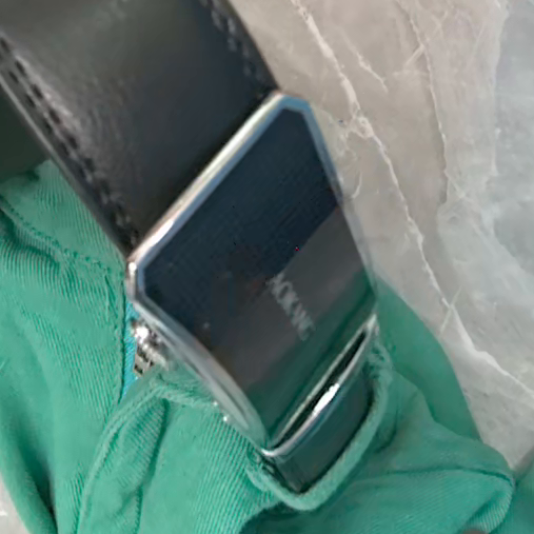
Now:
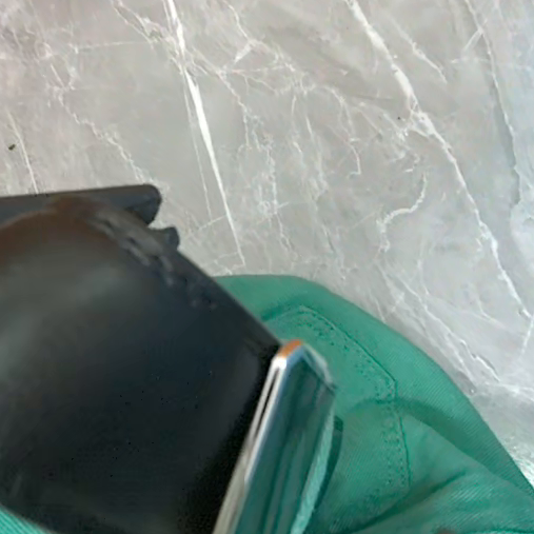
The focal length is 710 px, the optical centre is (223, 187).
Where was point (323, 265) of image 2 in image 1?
hidden
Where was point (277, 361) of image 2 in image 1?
moved
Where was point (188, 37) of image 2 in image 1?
hidden
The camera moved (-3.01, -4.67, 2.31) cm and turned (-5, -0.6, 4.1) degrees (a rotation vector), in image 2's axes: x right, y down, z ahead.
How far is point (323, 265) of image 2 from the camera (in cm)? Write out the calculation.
Match in image 1: hidden, so can't triangulate
Estimated depth ≈ 41.2 cm
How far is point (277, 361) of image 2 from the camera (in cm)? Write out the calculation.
Match in image 1: it moved, so can't triangulate
Estimated depth ≈ 10.0 cm
